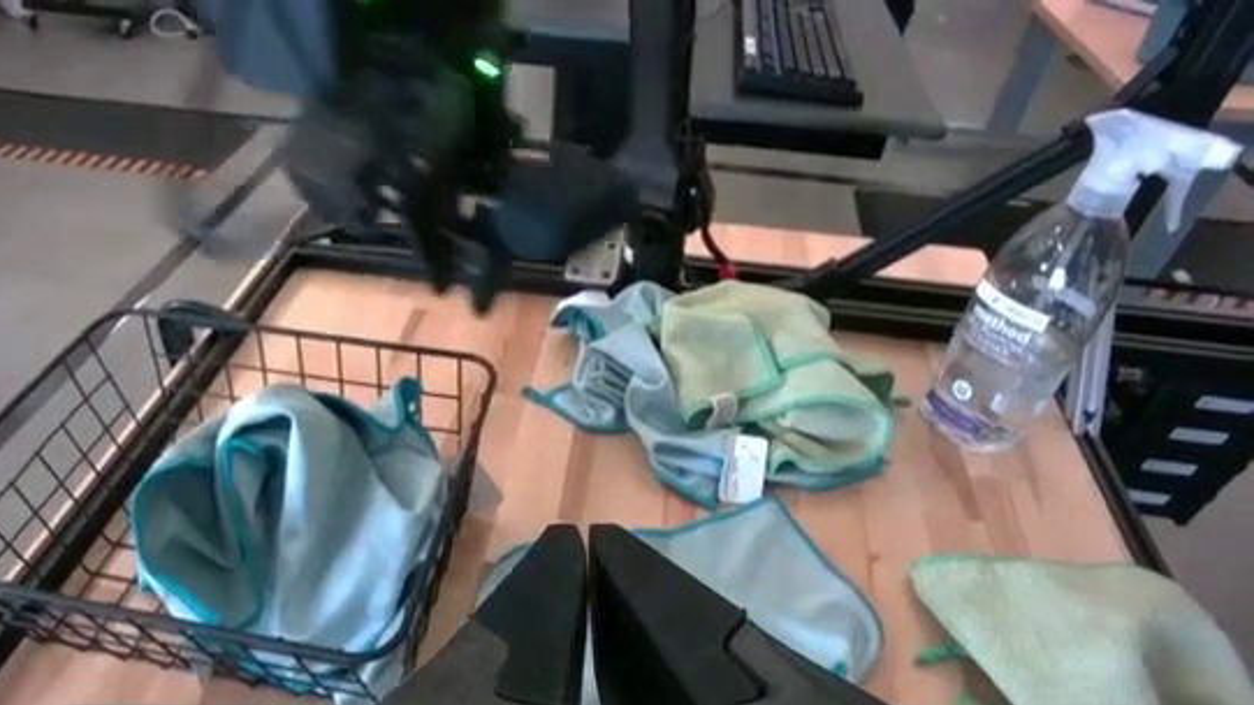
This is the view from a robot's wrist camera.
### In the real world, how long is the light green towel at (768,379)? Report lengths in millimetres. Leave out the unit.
199

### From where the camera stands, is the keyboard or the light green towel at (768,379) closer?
light green towel

